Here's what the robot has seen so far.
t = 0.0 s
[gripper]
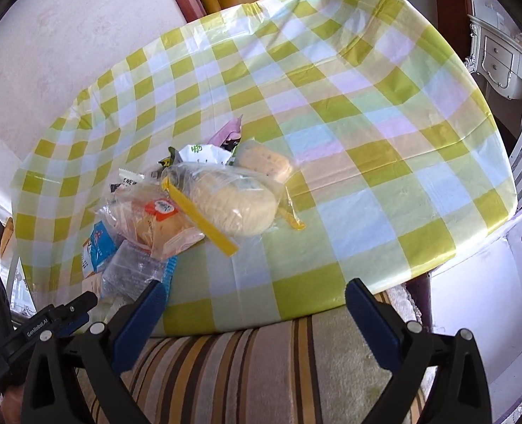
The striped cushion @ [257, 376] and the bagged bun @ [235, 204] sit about 11.2 cm from each other.
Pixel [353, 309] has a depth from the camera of 9.4 cm.
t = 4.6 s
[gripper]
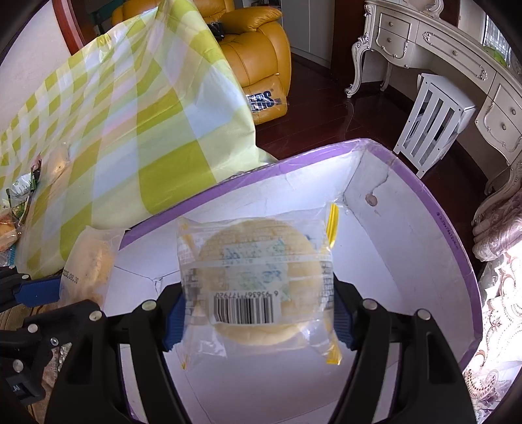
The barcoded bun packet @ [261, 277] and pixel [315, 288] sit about 2.3 cm from each other.
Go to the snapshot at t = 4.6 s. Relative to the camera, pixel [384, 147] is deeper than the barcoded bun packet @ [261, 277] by 7.7 cm.
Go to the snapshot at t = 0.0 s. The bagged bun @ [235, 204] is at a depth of 13.4 cm.
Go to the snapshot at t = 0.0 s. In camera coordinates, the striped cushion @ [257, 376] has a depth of 10.8 cm.
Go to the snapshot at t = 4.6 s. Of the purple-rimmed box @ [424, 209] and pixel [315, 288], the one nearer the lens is pixel [315, 288].
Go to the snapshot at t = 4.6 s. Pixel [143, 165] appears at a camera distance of 14.6 cm.
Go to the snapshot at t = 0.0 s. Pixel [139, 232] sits 17.8 cm from the camera.
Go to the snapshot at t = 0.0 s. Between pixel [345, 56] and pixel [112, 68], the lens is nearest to pixel [345, 56].
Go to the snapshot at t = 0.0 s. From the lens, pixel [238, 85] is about 37.0 cm away.
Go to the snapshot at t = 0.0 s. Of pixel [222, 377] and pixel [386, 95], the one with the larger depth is pixel [386, 95].
